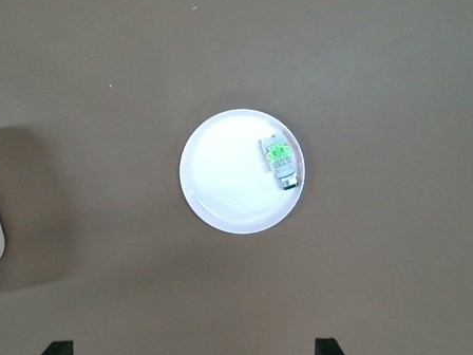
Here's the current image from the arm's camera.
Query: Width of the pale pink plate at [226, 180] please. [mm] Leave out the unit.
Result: 184
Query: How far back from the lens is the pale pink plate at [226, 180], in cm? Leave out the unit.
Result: 62.2
